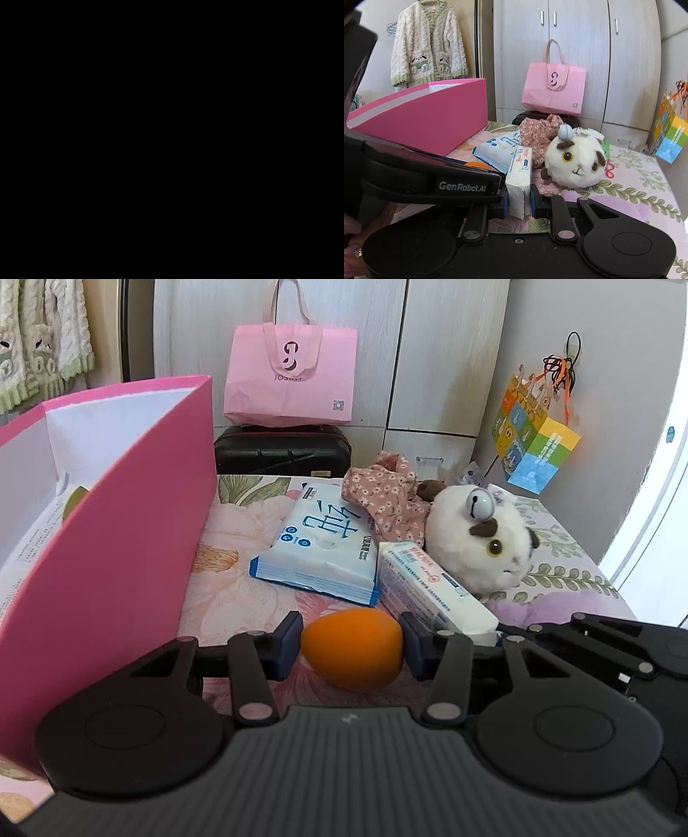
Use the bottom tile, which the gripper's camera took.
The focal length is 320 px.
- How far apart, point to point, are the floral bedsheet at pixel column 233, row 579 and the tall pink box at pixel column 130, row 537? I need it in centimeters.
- 10.2 centimeters.
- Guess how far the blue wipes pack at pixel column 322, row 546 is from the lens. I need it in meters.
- 0.213 meters.
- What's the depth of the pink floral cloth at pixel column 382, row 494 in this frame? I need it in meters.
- 0.218 meters.
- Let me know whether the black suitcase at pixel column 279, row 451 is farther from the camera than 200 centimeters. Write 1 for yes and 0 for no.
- 0
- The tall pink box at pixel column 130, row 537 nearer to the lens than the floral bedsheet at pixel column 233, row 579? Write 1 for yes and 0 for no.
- 1
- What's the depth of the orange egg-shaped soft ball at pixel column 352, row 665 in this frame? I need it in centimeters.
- 12.3 centimeters.
